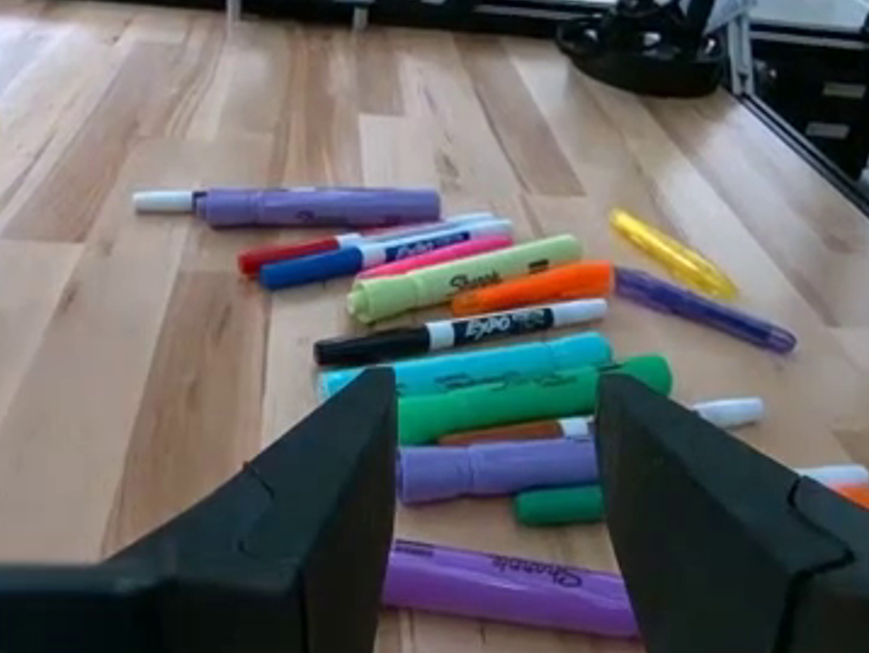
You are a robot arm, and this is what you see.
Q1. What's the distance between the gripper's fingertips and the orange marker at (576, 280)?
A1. roughly 27.8 centimeters

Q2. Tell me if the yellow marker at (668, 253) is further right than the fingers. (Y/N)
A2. Y

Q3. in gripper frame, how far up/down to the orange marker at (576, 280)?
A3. down 7.6 centimeters

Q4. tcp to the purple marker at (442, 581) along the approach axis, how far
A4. roughly 8.8 centimeters

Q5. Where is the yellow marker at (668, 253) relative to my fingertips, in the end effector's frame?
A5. right 10.9 centimeters, down 7.4 centimeters and forward 29.8 centimeters

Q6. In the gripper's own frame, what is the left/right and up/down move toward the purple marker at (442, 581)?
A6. left 0.9 centimeters and down 10.6 centimeters

